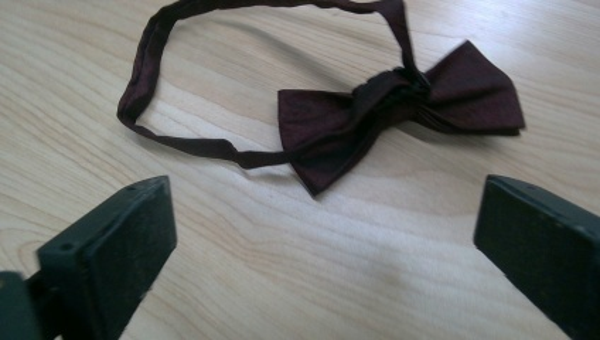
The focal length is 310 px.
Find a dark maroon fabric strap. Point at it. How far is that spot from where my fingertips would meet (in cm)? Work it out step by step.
Where the fingertips would meet: pixel (323, 187), depth: about 11.2 cm
Dark maroon fabric strap: pixel (459, 99), depth: about 15.4 cm
Forward = object depth - fingertip depth = 15.4 - 11.2 = 4.2 cm
Right of the fingertips: about 7.2 cm
Down from the fingertips: about -4.2 cm
Total distance = sqrt(forward^2 + right^2 + down^2) = sqrt(4.2^2 + 7.2^2 + (-4.2)^2) = 9.3 cm
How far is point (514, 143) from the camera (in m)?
0.16
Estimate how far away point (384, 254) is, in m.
0.14
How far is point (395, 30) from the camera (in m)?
0.13
